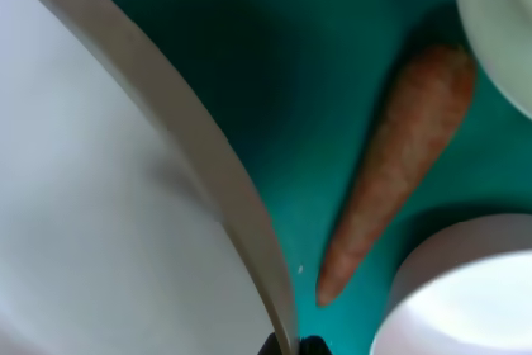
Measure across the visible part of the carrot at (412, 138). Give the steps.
True span ≈ 9.9 cm
Opposite edges: (358, 266), (451, 48)
Span in pixels = √((451 - 358)² + (266 - 48)²) = 237 px
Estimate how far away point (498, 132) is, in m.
0.169
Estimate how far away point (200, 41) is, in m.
0.169
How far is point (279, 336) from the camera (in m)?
0.081
